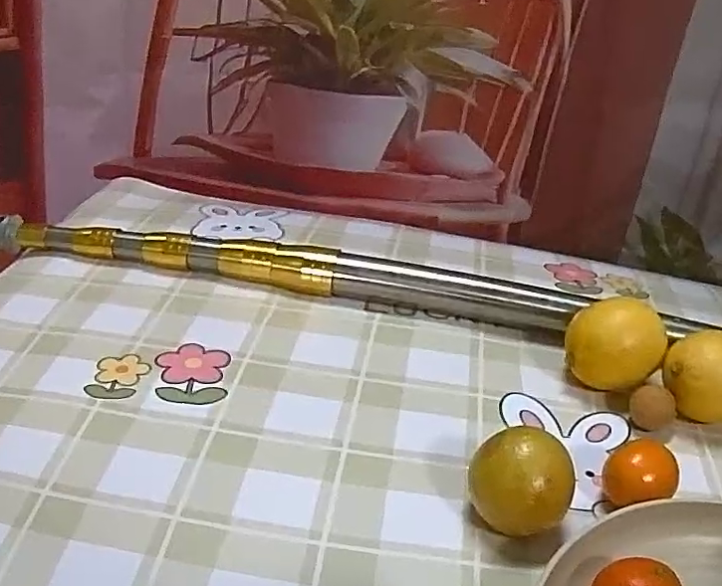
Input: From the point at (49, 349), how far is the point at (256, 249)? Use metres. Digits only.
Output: 0.148
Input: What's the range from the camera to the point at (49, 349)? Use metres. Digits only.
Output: 0.409
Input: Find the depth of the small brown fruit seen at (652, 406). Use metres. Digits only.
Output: 0.381
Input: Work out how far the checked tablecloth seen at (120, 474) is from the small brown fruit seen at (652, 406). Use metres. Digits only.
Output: 0.277
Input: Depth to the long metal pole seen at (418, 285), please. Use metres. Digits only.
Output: 0.470
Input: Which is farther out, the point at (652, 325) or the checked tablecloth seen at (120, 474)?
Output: point at (652, 325)
